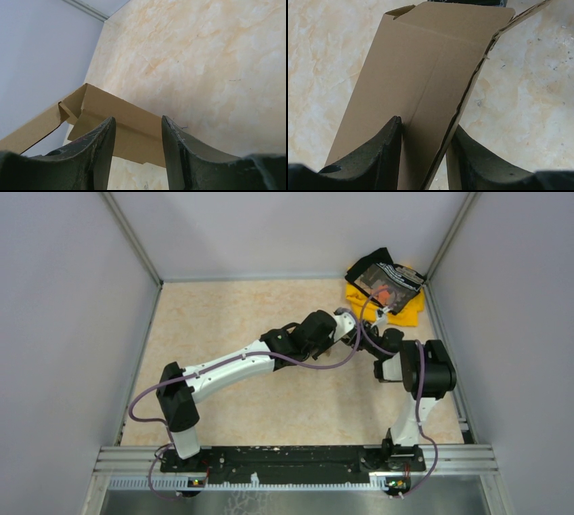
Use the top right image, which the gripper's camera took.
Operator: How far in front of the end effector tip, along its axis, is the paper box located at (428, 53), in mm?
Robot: 29 mm
